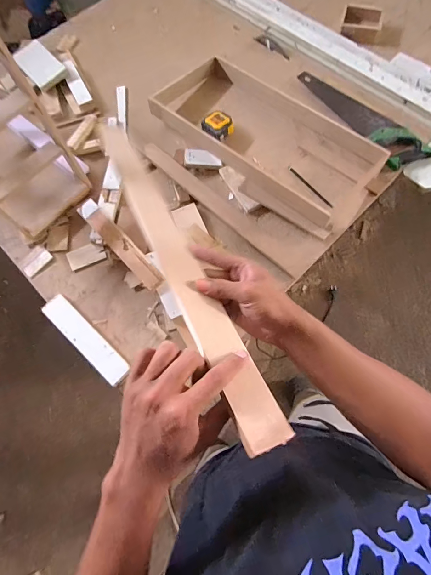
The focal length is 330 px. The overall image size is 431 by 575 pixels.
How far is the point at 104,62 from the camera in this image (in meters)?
1.075

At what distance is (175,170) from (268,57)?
0.517 meters

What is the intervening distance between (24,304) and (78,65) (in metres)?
1.125

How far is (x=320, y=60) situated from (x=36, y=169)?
0.883 m

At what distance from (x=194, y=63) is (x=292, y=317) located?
3.403 feet

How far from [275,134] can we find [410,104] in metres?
0.385

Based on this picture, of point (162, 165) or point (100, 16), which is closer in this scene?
point (162, 165)

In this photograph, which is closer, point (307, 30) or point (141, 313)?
point (141, 313)

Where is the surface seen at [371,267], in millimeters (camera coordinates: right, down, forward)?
(749, -96, 1553)

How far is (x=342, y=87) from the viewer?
95.1cm

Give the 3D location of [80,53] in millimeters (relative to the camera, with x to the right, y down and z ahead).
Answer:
(-443, -769, 1067)

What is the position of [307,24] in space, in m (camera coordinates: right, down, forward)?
(0.298, -0.854, 1.038)

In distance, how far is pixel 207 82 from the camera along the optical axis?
0.993 metres

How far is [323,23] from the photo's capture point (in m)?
1.062

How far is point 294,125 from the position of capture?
932mm

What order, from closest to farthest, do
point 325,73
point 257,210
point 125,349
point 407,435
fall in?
1. point 407,435
2. point 125,349
3. point 257,210
4. point 325,73

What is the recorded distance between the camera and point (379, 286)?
1522 millimetres

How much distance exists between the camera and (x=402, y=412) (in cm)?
37.2

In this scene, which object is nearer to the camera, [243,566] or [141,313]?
[243,566]

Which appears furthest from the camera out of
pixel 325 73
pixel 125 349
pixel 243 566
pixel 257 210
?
pixel 325 73

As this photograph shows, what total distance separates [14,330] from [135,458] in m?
1.591

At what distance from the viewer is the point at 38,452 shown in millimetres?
1431

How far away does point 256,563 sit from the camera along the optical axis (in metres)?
0.276
